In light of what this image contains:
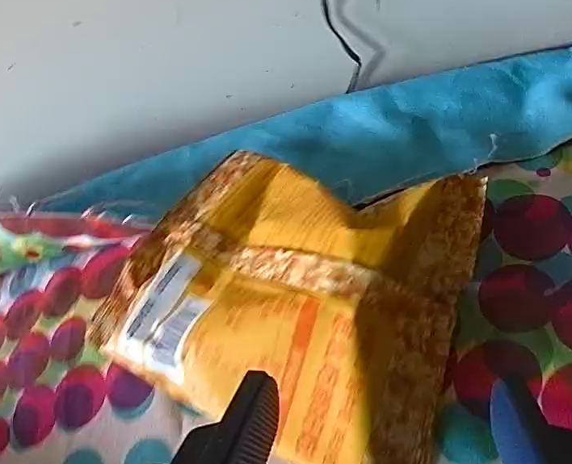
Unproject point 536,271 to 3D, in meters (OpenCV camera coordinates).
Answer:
(0.089, 0.014, 0.161)

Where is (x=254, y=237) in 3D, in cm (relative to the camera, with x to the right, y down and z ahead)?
(-1.2, 0.2, 18.2)

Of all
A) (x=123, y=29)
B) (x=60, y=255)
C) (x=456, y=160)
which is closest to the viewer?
(x=456, y=160)

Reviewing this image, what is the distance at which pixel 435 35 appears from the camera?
0.800 ft

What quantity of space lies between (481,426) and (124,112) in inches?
9.11

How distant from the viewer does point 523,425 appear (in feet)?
0.273

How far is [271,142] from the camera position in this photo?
24.0 cm

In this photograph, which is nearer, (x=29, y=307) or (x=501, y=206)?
(x=501, y=206)

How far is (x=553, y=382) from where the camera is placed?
13.5 centimetres

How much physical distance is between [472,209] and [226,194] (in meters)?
0.099

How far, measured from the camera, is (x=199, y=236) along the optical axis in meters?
0.190

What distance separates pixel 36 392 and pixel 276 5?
0.708 feet

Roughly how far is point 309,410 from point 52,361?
0.142 m

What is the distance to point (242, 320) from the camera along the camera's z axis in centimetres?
15.2

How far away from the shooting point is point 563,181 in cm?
18.0

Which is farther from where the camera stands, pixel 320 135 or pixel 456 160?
pixel 320 135

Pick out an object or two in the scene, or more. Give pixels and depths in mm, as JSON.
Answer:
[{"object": "yellow packet", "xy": [294, 304], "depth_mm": 144}]

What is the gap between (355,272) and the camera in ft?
0.452
